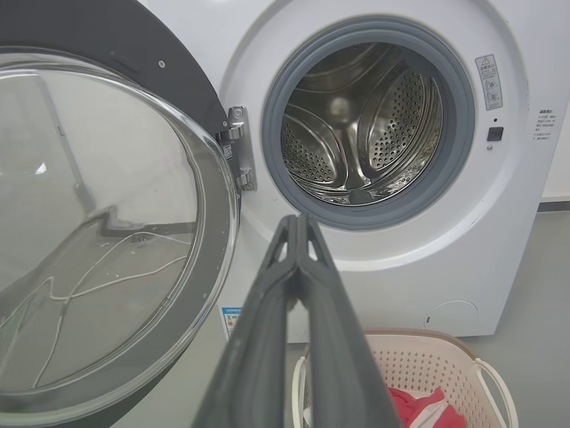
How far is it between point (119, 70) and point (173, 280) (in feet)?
0.789

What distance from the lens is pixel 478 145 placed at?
1.493 feet

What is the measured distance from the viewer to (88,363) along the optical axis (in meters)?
0.302

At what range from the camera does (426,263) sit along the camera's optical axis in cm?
54.2

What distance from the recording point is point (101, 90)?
0.849 feet

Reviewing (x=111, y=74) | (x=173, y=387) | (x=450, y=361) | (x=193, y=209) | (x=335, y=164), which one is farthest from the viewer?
(x=335, y=164)

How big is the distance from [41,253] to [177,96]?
20.8cm

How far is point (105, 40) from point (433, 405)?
681 mm

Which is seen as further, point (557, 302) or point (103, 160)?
point (557, 302)

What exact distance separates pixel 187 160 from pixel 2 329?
0.722 ft

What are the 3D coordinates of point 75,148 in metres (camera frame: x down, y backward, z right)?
(-0.059, -0.265, -0.188)

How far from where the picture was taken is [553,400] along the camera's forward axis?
51.4 centimetres

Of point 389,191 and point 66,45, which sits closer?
point 66,45

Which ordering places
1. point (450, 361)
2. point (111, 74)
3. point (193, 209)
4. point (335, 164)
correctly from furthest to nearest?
point (335, 164) → point (450, 361) → point (193, 209) → point (111, 74)

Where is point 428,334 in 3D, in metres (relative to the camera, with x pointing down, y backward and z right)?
(0.219, -0.515, 0.260)

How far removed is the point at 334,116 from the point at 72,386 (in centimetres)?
76.9

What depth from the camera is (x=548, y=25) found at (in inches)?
13.83

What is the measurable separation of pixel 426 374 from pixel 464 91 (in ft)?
1.668

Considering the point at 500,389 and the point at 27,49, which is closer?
the point at 27,49

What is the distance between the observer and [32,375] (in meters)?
0.262

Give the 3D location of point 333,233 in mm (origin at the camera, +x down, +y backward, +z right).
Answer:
(36, -547, 92)

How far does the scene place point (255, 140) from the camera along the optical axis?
482 millimetres

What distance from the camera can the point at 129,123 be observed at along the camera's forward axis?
0.286 metres
